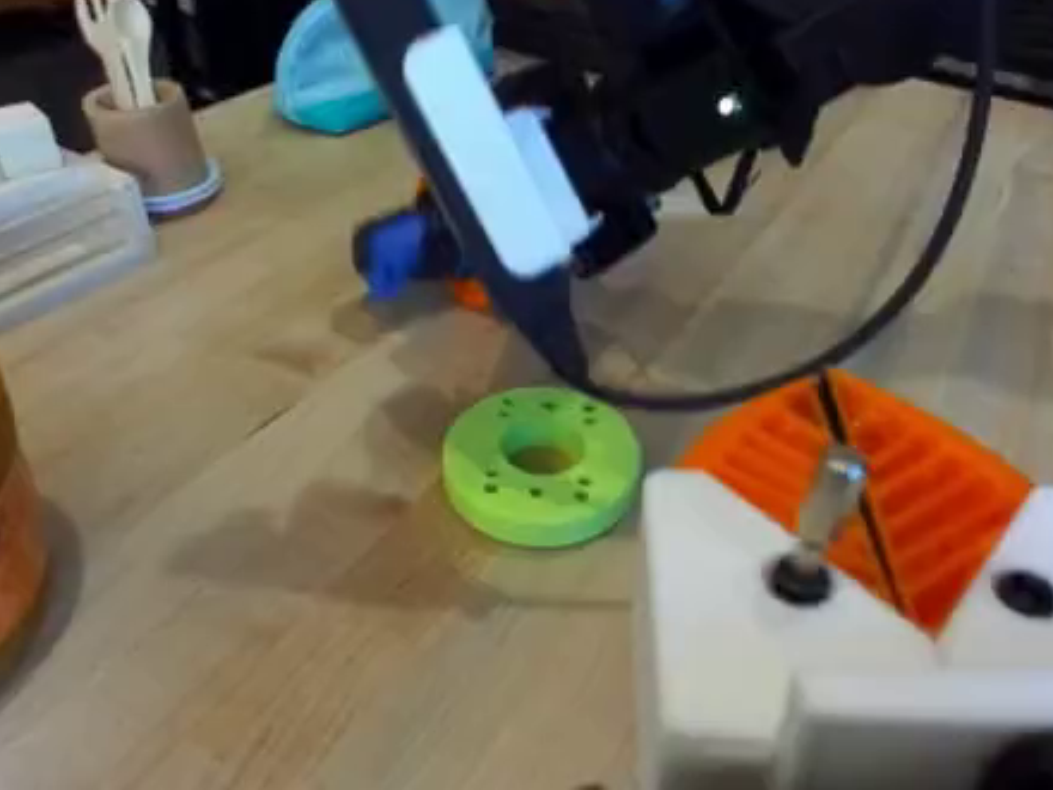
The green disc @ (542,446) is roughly 0.085 m across.
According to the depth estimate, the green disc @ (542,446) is 0.408 m from the camera.
